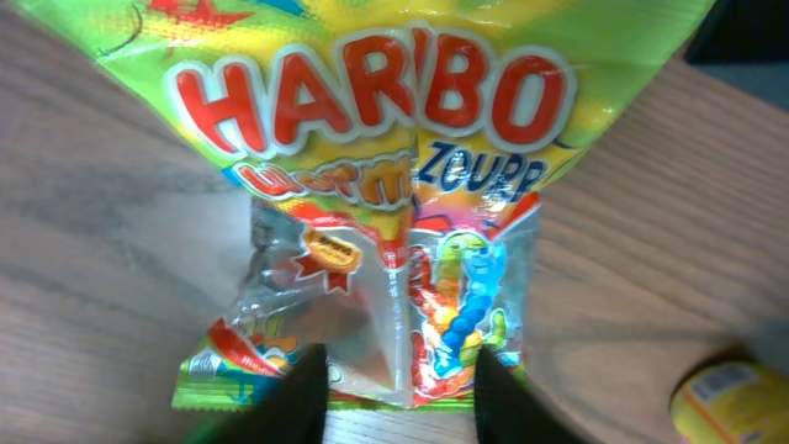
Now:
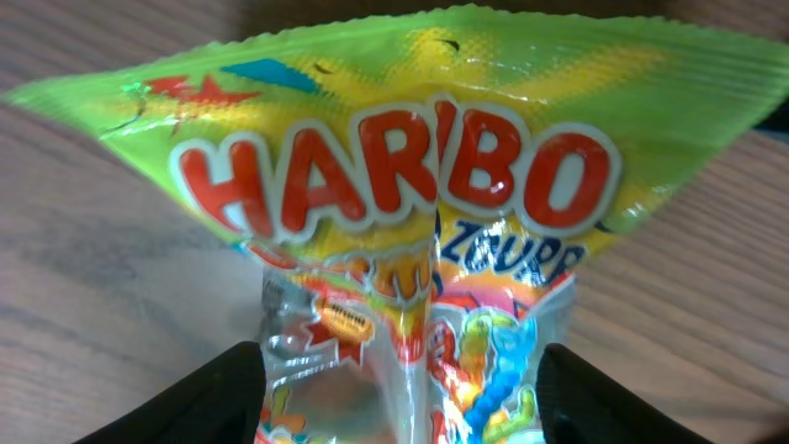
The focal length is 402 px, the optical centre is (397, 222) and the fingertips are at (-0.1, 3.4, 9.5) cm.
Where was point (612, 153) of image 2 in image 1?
[567, 73]
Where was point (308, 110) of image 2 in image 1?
[296, 34]
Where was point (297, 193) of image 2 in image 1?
[287, 108]
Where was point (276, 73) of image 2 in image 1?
out of view
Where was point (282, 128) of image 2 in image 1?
[272, 52]
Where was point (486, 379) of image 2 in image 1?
[461, 302]
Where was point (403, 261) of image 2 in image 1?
[387, 168]
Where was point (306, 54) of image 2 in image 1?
out of view
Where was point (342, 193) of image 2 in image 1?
[328, 108]
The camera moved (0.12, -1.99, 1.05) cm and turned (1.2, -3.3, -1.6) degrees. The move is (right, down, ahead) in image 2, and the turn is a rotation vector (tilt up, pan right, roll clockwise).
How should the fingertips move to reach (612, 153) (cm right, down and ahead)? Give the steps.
In image 1: (567, 73)
Lens distortion: small
Without the rotation = (567, 73) rotated by (-1.2, 3.3, 1.6) degrees = (598, 84)
Parallax in y = 84 - 153 = -69 px
Pixels from centre = 84 - 222 = -138 px
Depth = (focal length * move down - pixels from centre * move ahead) / parallax = (402 * (-1.99) - (-138) * 1.05) / (-69) = (-799.98 - (-144.9)) / (-69) = -655.08 / (-69) = 9.5 cm
Right of the camera = (x - centre x) * depth / focal length = (612 - 397) * 9.5 / 402 = 5.1 cm
Down from the camera = (y - centre y) * depth / focal length = (153 - 222) * 9.5 / 402 = -1.6 cm
From the fingertips = (right, down, depth) - fingertips = (5.1, -1.6, 9.5) - (-0.1, 3.4, 9.5) = (5.2, -5.0, 0.0) cm
Would closing now pinch that exact spot? no
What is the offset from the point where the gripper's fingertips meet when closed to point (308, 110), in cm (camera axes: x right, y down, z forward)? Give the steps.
In image 1: (296, 34)
Lens distortion: small
Without the rotation = (296, 34) rotated by (-1.2, 3.3, 1.6) degrees = (326, 44)
Parallax in y = 44 - 110 = -66 px
Pixels from centre = 44 - 222 = -178 px
Depth = (focal length * move down - pixels from centre * move ahead) / parallax = (402 * (-1.99) - (-178) * 1.05) / (-66) = (-799.98 - (-186.9)) / (-66) = -613.08 / (-66) = 9.3 cm
Right of the camera = (x - centre x) * depth / focal length = (308 - 397) * 9.3 / 402 = -2.1 cm
Down from the camera = (y - centre y) * depth / focal length = (110 - 222) * 9.3 / 402 = -2.6 cm
From the fingertips = (right, down, depth) - fingertips = (-2.1, -2.6, 9.3) - (-0.1, 3.4, 9.5) = (-2.0, -6.0, -0.2) cm
Would closing now pinch that exact spot? no
